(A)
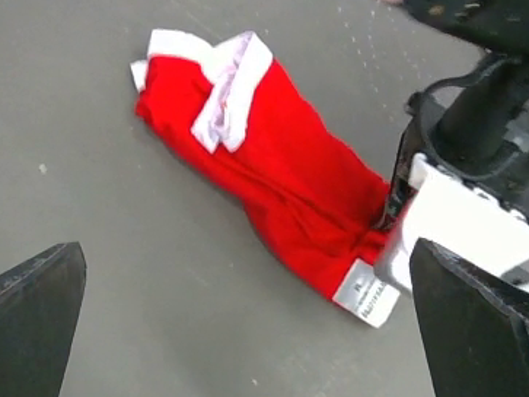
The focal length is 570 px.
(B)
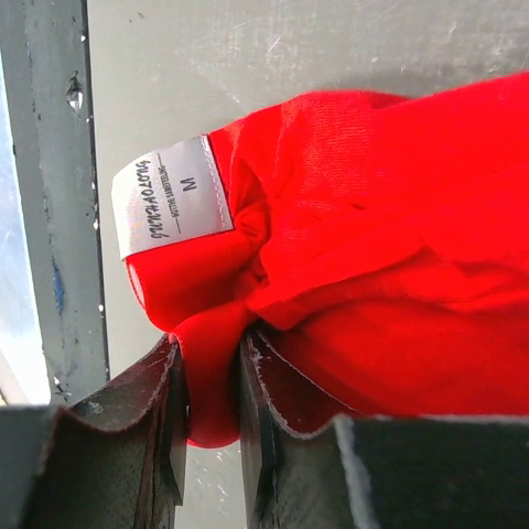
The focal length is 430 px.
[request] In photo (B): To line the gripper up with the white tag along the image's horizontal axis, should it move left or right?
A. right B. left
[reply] B
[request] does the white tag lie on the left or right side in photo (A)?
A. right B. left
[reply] A
